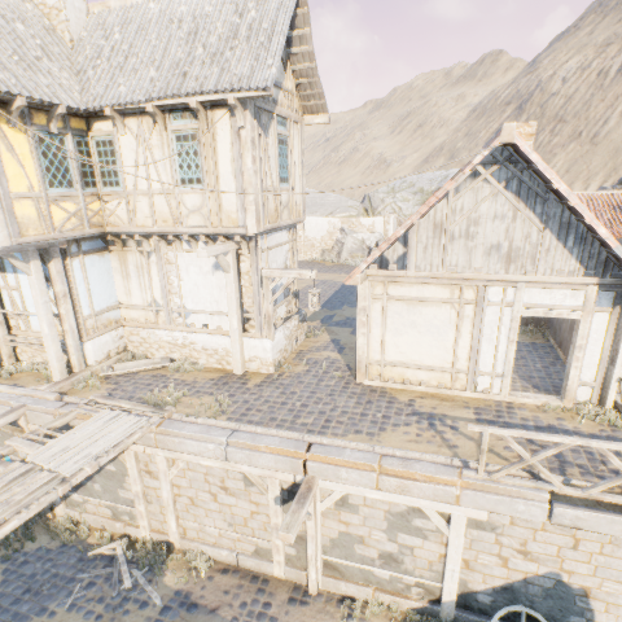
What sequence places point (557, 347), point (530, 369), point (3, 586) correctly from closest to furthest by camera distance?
1. point (3, 586)
2. point (530, 369)
3. point (557, 347)

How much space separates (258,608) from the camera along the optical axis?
27.5ft

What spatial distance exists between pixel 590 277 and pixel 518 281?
4.38 ft

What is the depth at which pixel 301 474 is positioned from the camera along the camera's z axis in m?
8.08

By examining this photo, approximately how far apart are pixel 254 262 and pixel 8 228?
5.55 meters

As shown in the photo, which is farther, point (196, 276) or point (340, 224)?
point (340, 224)

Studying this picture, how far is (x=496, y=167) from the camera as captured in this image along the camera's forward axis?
28.8 ft

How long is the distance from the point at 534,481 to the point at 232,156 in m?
9.26

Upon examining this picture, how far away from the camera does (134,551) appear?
985cm

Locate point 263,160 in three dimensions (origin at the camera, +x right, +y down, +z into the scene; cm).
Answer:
(-119, -375, 1064)

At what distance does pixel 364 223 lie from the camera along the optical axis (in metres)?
28.8

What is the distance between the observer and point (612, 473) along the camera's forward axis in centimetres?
746

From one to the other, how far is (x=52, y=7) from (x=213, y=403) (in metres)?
11.4

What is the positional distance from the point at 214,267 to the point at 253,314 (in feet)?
5.58

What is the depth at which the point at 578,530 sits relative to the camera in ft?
22.3

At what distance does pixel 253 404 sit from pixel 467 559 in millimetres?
5608

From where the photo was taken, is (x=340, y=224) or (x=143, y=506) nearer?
(x=143, y=506)

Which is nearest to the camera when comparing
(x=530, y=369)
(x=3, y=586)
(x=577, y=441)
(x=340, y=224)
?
(x=577, y=441)

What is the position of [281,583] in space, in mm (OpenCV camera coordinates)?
(-657, 6129, 8930)

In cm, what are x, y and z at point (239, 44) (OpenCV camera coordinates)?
(-167, -612, 997)

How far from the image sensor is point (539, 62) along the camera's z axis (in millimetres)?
75654

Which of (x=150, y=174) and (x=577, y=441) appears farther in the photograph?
(x=150, y=174)

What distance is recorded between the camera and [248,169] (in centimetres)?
1016
